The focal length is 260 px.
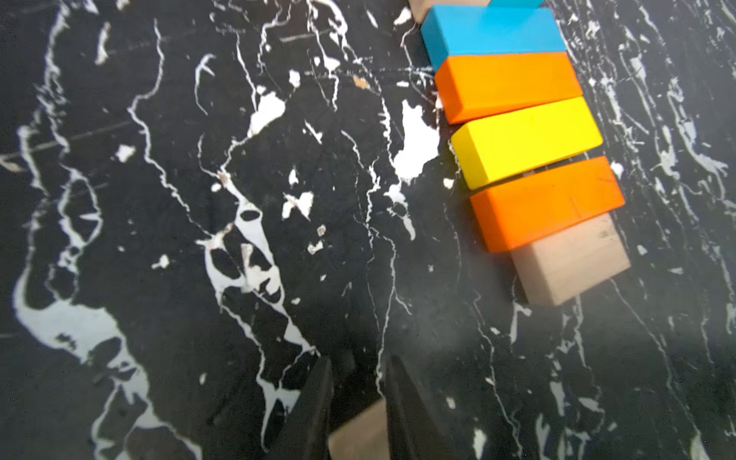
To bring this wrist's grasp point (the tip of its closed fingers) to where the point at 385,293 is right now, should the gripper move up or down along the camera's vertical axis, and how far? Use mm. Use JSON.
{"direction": "up", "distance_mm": 22}

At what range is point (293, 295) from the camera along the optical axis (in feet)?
0.340

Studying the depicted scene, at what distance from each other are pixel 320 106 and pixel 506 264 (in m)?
0.120

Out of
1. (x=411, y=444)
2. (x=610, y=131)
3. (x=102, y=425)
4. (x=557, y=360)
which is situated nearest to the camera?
(x=411, y=444)

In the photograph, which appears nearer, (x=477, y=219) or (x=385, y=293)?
(x=385, y=293)

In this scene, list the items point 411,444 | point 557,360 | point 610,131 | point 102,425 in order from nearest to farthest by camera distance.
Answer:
1. point 411,444
2. point 102,425
3. point 557,360
4. point 610,131

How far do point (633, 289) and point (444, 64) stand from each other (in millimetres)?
166

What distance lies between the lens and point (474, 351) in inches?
4.68

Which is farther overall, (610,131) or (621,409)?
(610,131)

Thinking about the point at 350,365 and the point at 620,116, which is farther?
the point at 620,116

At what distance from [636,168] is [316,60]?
22.1cm

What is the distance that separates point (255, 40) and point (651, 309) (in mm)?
260

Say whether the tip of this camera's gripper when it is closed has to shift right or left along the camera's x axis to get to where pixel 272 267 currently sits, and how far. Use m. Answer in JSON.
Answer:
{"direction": "left", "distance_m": 0.035}

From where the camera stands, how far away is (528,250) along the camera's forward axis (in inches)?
4.91

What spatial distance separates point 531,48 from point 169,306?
8.59 inches

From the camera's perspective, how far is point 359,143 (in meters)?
0.125

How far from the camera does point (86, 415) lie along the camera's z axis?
0.265 feet

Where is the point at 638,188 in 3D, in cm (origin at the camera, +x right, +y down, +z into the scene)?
(18.8, -2.2, 17.3)

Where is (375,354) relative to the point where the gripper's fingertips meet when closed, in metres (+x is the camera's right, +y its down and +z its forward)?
(0.006, 0.000, 0.012)

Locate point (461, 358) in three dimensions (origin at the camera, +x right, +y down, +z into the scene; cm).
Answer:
(4.6, 5.7, 11.7)

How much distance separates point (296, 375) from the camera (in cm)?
9.8

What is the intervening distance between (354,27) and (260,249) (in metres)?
0.120

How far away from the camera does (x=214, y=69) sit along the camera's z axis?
0.374ft

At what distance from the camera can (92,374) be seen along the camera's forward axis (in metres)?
0.083

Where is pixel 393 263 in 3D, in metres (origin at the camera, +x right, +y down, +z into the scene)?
(0.015, 0.017, 0.117)

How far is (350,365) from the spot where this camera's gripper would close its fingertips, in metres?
0.010

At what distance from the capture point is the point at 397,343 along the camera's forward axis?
0.111 meters
